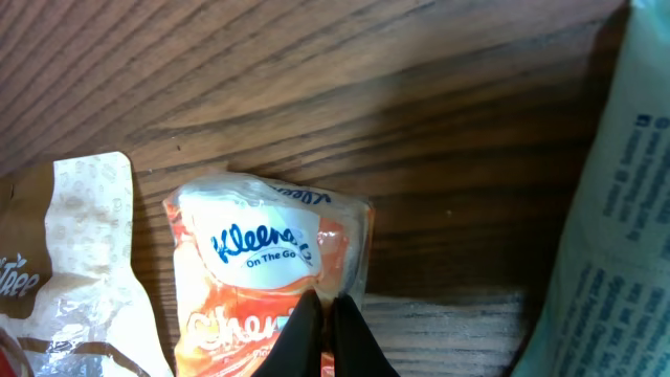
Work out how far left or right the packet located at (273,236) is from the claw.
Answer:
0.014 m to the left.
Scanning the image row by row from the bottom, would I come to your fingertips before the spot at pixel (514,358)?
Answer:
No.
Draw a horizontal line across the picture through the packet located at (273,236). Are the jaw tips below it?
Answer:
Yes.
